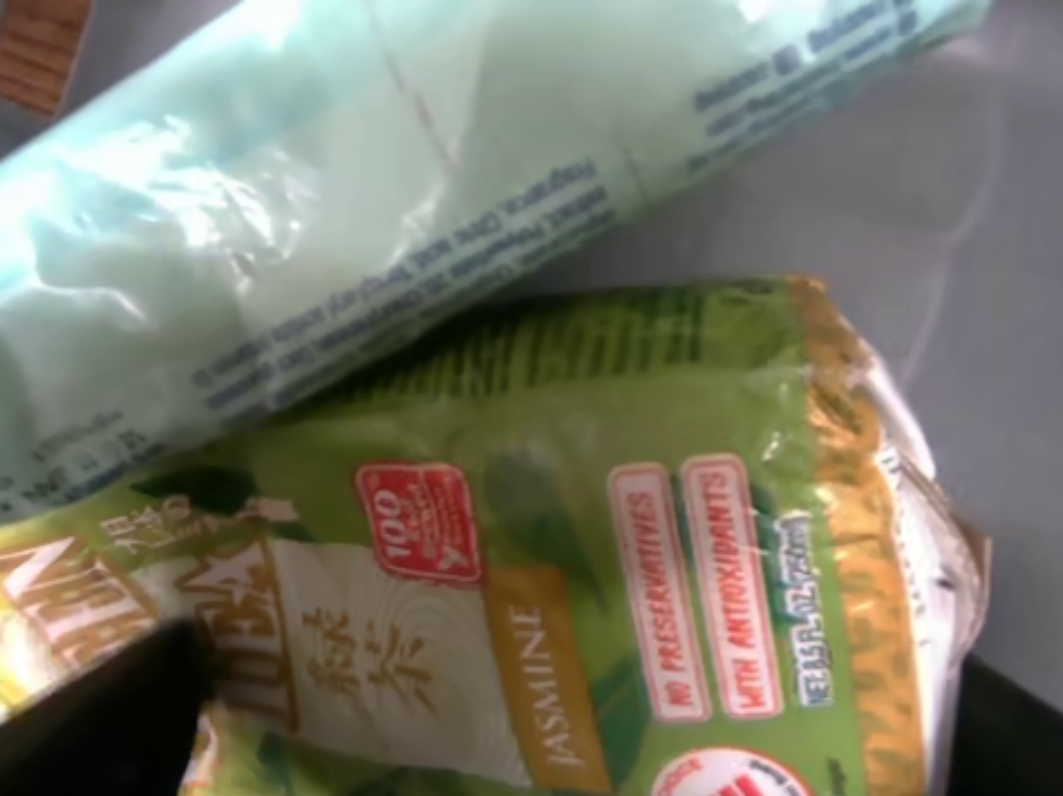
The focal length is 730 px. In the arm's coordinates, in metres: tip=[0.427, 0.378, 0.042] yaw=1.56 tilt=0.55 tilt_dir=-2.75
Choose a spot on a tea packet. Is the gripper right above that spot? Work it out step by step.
Tea packet: pixel (540, 604)
Going straight down, the gripper lands at: (512, 662)
Offset right in the picture ≈ 0.009 m
Offset up in the picture ≈ 0.013 m
Picture right, in the arm's axes = (cos(yaw), sin(yaw)) = (cos(1.56), sin(1.56)) = (0.011, 1.000)
Picture up, in the arm's axes = (-sin(yaw), cos(yaw)) = (-1.000, 0.011)
Move = offset right · picture right + offset up · picture up = 0.009 · (0.011, 1.000) + 0.013 · (-1.000, 0.011) = (-0.013, 0.009) m
Target = tip + move = (0.427, 0.378) + (-0.013, 0.009) = (0.414, 0.387) m
Distance to move = √((-0.013)² + 0.009²) = 0.016 m
Lined up (within 0.02 m)? 0.016 < 0.02, so yes
